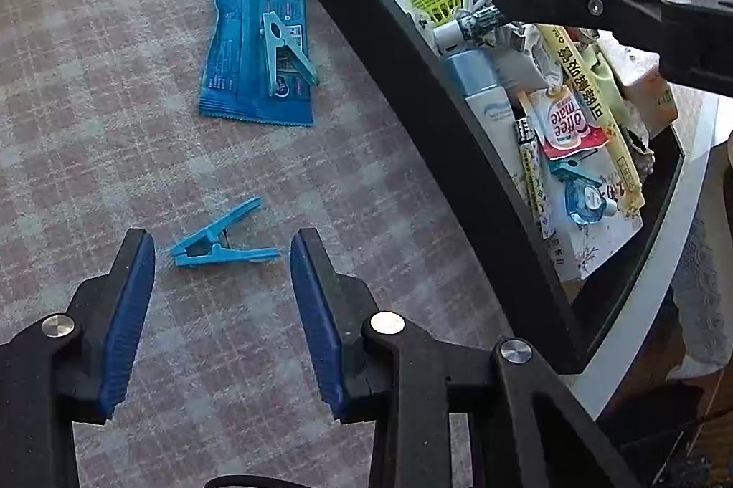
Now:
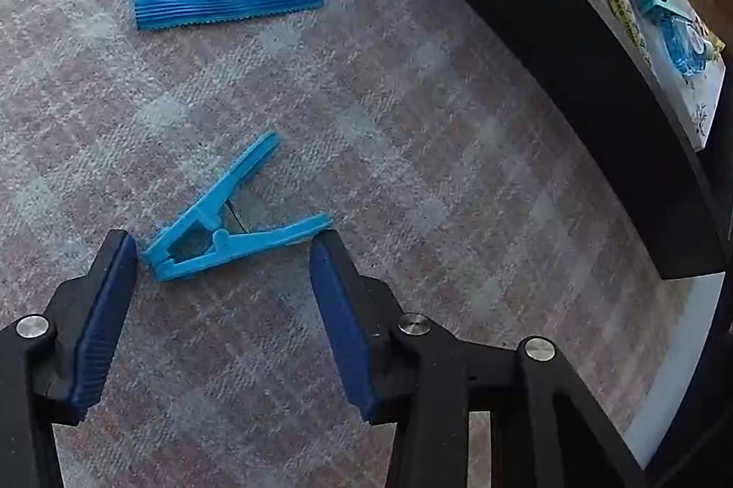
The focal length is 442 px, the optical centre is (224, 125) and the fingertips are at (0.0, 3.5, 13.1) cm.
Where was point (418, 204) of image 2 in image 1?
[335, 257]
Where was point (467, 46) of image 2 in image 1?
[402, 171]
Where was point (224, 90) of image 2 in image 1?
[239, 162]
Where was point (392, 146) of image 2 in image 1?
[329, 220]
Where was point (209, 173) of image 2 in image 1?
[218, 207]
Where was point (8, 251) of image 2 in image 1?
[88, 219]
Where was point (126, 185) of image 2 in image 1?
[169, 201]
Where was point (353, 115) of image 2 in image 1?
[310, 196]
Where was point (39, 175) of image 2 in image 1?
[120, 180]
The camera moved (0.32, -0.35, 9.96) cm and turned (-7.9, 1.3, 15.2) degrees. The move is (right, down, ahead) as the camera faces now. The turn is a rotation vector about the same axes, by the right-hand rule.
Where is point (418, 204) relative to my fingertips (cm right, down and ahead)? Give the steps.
In image 1: (335, 257)
Lens distortion: large, but it mostly cancels out here
With the camera's turn undone = (335, 257) rotated by (7.9, -1.3, -15.2) degrees = (344, 162)
Disparity in x = 344 - 418 = -74 px
Pixels from centre = 344 - 224 = 120 px
Depth = (focal length * move right - pixels from centre * move ahead) / disparity = (442 * 0.32 - 120 * 9.96) / (-74) = (141.44 - 1195.2) / (-74) = -1053.76 / (-74) = 14.2 cm
Right of the camera ≈ 6.8 cm
Down from the camera ≈ 2.8 cm
From the fingertips = (right, down, depth) - fingertips = (6.8, 2.8, 14.2) - (0.0, 3.5, 13.1) = (6.8, -0.7, 1.1) cm
Between the fingers? no
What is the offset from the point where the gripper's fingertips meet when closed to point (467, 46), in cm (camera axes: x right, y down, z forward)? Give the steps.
In image 1: (402, 171)
Lens distortion: too large to triangulate
Depth by eye ≈ 15.9 cm
Right of the camera ≈ 10.0 cm
Down from the camera ≈ -3.3 cm
From the fingertips = (right, down, depth) - fingertips = (10.0, -3.3, 15.9) - (0.0, 3.5, 13.1) = (10.0, -6.8, 2.8) cm
Between the fingers? no
